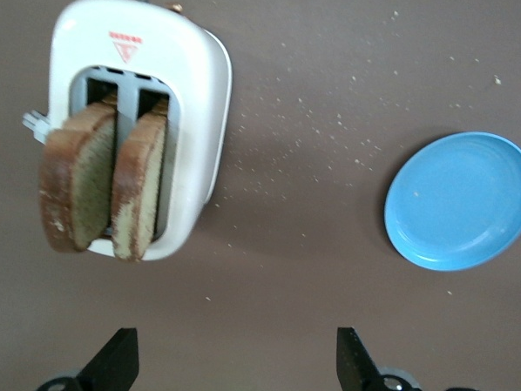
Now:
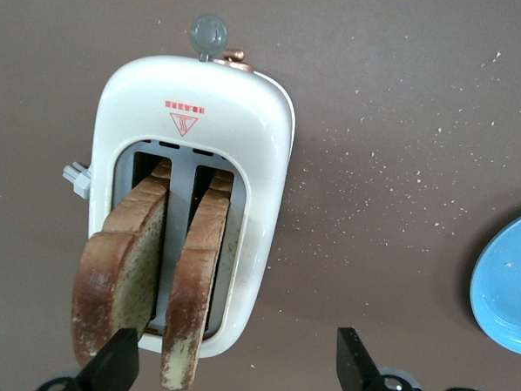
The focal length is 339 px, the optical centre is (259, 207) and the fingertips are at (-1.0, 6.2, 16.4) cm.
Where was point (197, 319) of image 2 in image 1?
[136, 187]
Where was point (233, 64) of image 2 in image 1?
[172, 14]
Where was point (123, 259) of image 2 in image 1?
[78, 148]
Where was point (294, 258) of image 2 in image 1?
[238, 195]
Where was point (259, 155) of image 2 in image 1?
[187, 76]
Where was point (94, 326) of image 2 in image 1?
[57, 198]
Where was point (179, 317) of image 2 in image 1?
[121, 185]
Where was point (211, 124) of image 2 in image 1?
[148, 52]
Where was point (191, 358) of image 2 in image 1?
[134, 221]
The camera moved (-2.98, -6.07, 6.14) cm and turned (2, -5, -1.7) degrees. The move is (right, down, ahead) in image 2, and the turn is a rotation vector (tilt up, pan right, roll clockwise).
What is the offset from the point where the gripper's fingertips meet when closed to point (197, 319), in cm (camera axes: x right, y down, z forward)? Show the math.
Same point in image 1: (136, 187)
Lens distortion: small
Corrected for the turn = (136, 187) rotated by (-2, 5, 1.7) degrees = (169, 196)
Parallax in y = 196 − 319 = -123 px
Pixels from centre = 196 − 207 = -11 px
Depth = (focal length × move down − pixels from centre × move ahead) ÷ parallax = (339 × (-6.07) − (-11) × 6.14) ÷ (-123) = (-2057.73 − (-67.54)) ÷ (-123) = -1990.19 ÷ (-123) = 16.2 cm
Right of the camera = (x − centre x) × depth ÷ focal length = (197 − 259) × 16.2 ÷ 339 = -3.0 cm
Down from the camera = (y − centre y) × depth ÷ focal length = (319 − 207) × 16.2 ÷ 339 = 5.4 cm
From the fingertips = (right, down, depth) − fingertips = (-3.0, 5.4, 16.2) − (-1.0, 6.2, 16.4) = (-2.0, -0.8, -0.2) cm
Between the fingers? yes
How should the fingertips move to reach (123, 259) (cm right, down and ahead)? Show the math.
Same point in image 1: (78, 148)
Lens distortion: small
Corrected for the turn = (78, 148) rotated by (-2, 5, 1.7) degrees = (117, 158)
Parallax in y = 158 − 259 = -101 px
Pixels from centre = 158 − 207 = -49 px
Depth = (focal length × move down − pixels from centre × move ahead) ÷ parallax = (339 × (-6.07) − (-49) × 6.14) ÷ (-101) = (-2057.73 − (-300.86)) ÷ (-101) = -1756.87 ÷ (-101) = 17.4 cm
Right of the camera = (x − centre x) × depth ÷ focal length = (123 − 259) × 17.4 ÷ 339 = -7.0 cm
Down from the camera = (y − centre y) × depth ÷ focal length = (259 − 207) × 17.4 ÷ 339 = 2.7 cm
From the fingertips = (right, down, depth) − fingertips = (-7.0, 2.7, 17.4) − (-1.0, 6.2, 16.4) = (-6.0, -3.5, 1.0) cm
Between the fingers? no
